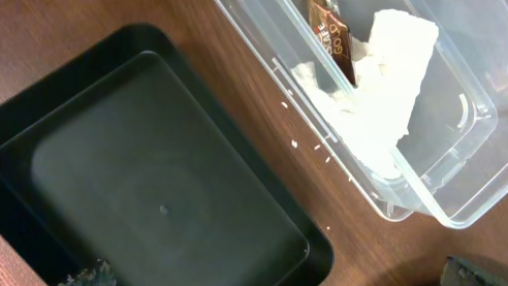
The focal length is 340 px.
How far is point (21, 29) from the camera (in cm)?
28.7
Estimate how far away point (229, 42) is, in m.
0.327
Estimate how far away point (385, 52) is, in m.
0.335
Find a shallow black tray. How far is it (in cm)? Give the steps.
Position in the image: (110, 170)
Edge pixels: (48, 282), (239, 132)
Apparent size = √((239 − 48)² + (282 − 132)²) = 243 px
Real size ≈ 19.3 cm
Depth = focal length × real size / apparent size = 340 × 19.3 / 243 = 27.0 cm
